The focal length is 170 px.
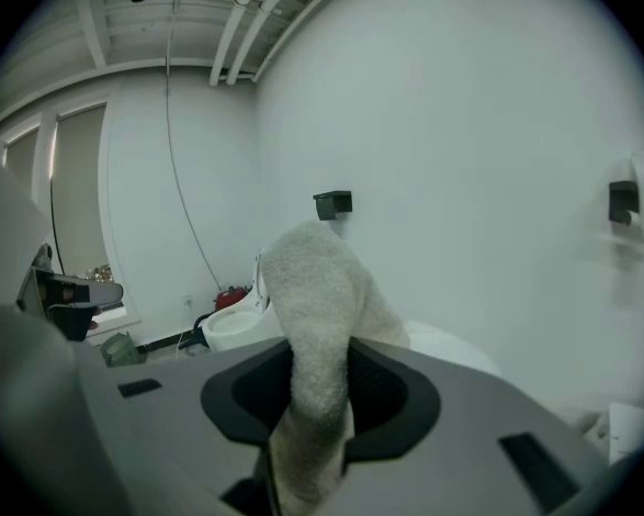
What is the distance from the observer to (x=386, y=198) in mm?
620

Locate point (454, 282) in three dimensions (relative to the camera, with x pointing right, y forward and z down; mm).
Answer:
(469, 489, 88)

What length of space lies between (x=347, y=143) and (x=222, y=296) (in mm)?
1452

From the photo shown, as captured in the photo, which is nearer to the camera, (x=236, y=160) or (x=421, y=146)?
(x=421, y=146)

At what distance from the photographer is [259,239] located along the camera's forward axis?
1.615 metres

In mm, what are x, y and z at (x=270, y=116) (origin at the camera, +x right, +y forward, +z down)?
(-438, 1115, -1194)

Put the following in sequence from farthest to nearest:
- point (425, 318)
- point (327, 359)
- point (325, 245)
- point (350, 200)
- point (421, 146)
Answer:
1. point (350, 200)
2. point (425, 318)
3. point (421, 146)
4. point (325, 245)
5. point (327, 359)

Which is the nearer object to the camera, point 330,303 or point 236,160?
point 330,303

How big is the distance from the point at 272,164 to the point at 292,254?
4.731 ft

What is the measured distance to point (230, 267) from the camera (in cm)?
149.9

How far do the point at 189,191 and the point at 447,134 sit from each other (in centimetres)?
176.1

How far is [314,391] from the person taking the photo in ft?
0.274

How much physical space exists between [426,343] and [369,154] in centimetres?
71.3

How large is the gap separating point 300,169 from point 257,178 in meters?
0.740

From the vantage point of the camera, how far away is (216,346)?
2.699ft

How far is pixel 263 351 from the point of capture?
0.078 m

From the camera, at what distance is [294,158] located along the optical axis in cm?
100.7

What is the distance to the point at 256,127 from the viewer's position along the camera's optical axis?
135.9cm

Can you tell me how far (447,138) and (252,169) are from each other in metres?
1.601

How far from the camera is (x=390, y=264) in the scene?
687mm

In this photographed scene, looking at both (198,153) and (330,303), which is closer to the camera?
(330,303)

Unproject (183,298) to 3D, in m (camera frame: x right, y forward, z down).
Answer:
(-1.297, 1.267, 0.376)

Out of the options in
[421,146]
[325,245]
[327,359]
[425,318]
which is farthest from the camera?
[425,318]
